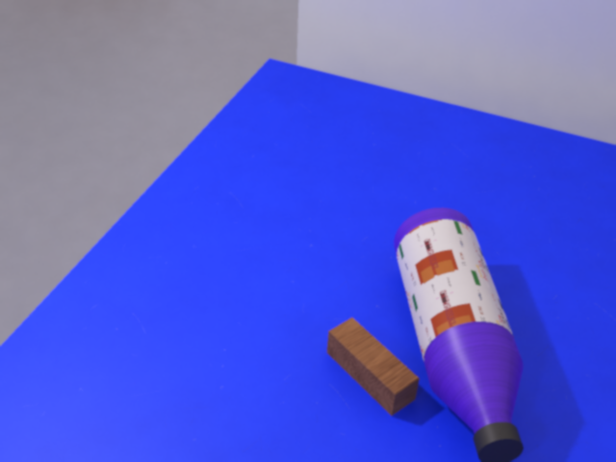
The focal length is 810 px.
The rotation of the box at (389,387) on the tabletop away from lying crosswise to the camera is 51°.
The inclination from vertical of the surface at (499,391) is 60°.
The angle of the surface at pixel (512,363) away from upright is 41°.
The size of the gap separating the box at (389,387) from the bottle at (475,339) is 0.6 cm.
